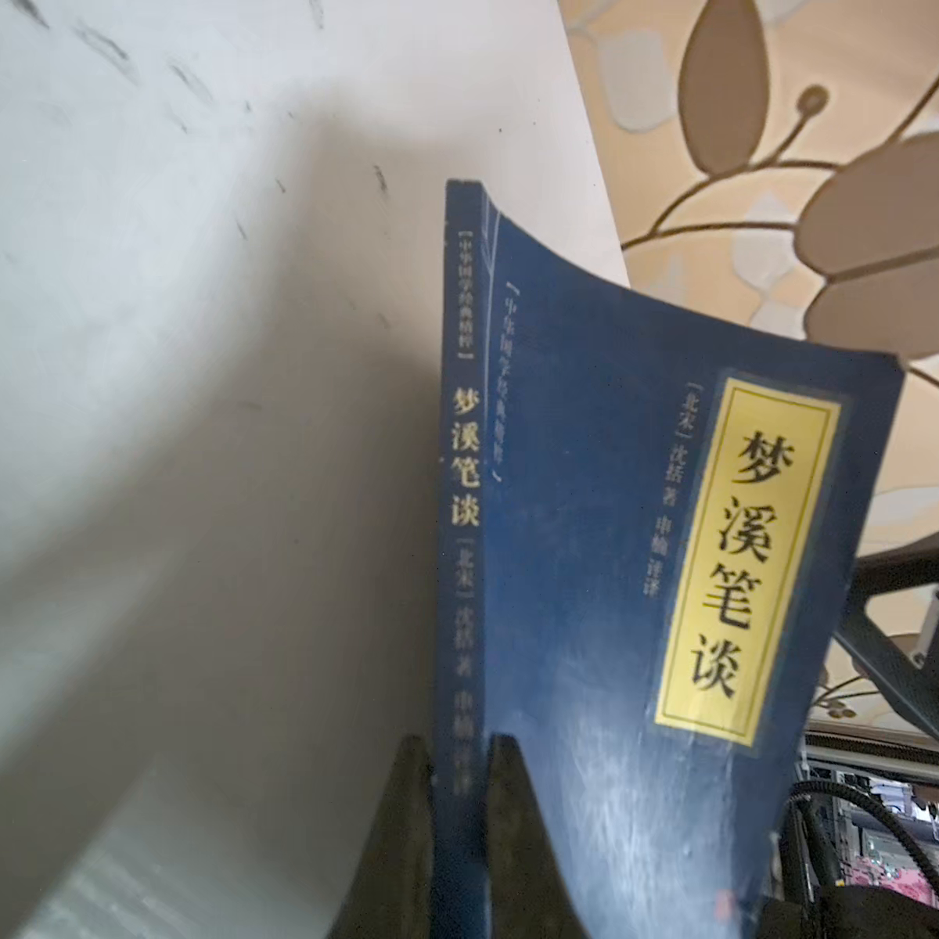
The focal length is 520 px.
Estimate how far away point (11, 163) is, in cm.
8.3
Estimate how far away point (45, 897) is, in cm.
8.1
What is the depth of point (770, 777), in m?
0.14
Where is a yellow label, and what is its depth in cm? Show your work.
Pixel: (772, 432)
Edge pixels: (700, 732), (783, 391)
Size in pixels = √((783 - 700)² + (732 - 391)²) = 351 px
True size ≈ 9.4 cm
Distance = focal length × true size / size in pixels = 520 × 9.4 / 351 = 13.9 cm
